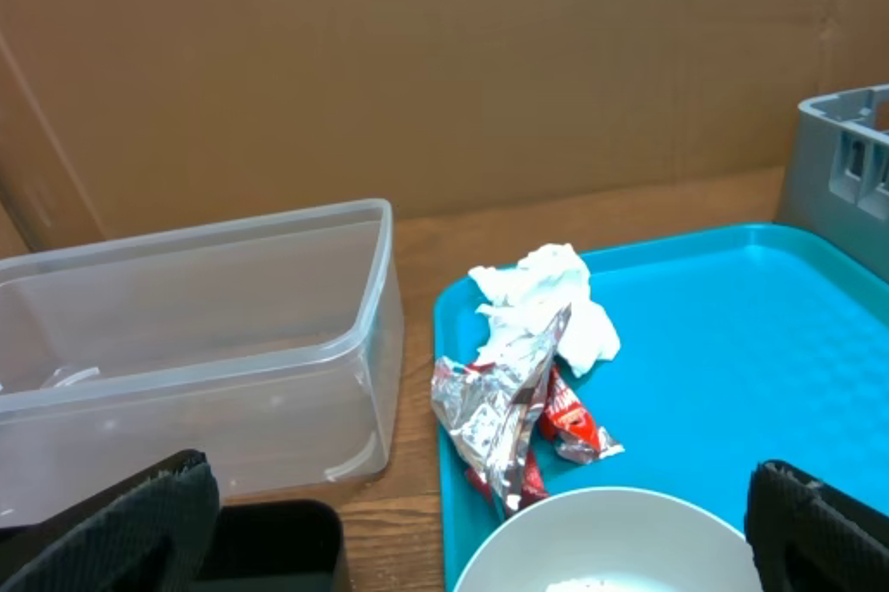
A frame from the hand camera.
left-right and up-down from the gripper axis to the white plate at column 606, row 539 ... right 5.1 cm, down 12.2 cm
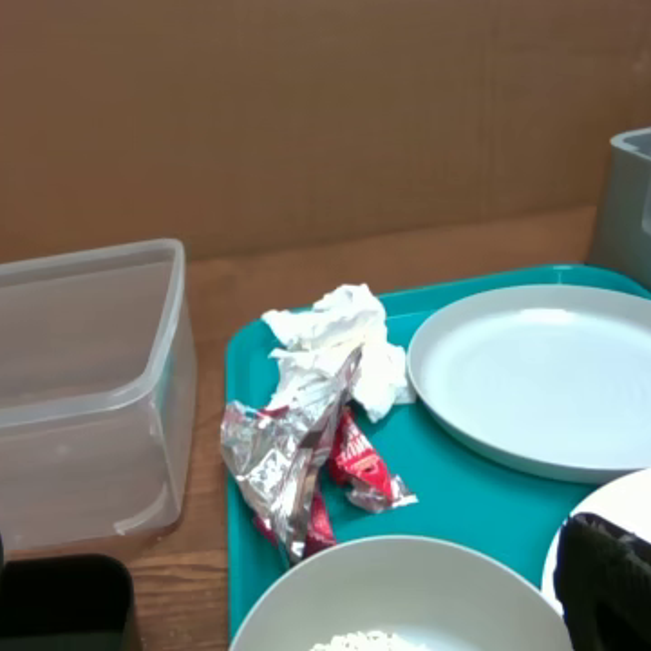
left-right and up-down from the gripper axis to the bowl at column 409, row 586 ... right 5.1 cm, down 11.9 cm
